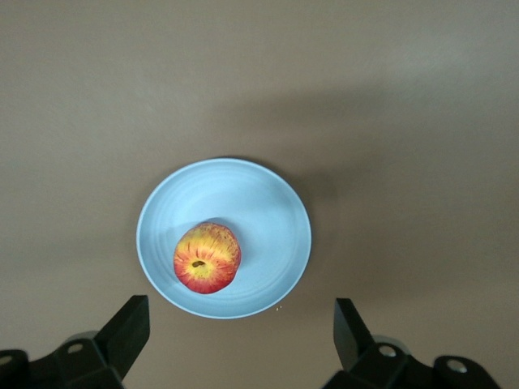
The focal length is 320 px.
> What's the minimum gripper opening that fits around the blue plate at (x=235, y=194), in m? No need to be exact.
About 0.20 metres
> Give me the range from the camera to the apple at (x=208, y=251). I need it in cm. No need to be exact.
About 32 centimetres
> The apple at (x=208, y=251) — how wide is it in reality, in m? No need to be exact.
About 0.07 metres
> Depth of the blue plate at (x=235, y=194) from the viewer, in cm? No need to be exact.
About 36 centimetres
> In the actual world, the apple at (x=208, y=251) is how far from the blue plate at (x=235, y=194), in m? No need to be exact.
About 0.08 metres
